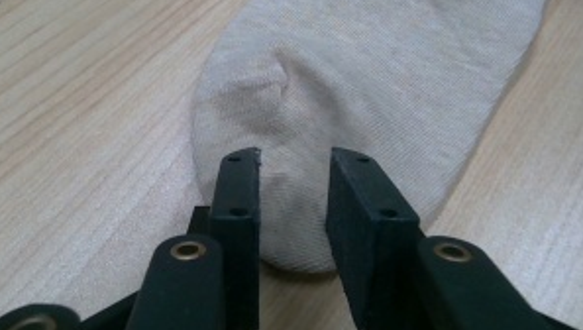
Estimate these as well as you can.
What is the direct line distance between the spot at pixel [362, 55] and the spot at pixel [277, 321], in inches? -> 2.9 inches
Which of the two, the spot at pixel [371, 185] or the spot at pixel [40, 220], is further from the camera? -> the spot at pixel [40, 220]
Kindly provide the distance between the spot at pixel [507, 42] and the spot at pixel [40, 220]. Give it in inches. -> 5.5 inches
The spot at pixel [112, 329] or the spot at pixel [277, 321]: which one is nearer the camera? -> the spot at pixel [112, 329]
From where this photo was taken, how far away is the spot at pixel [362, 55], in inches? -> 4.8 inches
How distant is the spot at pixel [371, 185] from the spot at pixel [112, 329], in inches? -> 2.0 inches
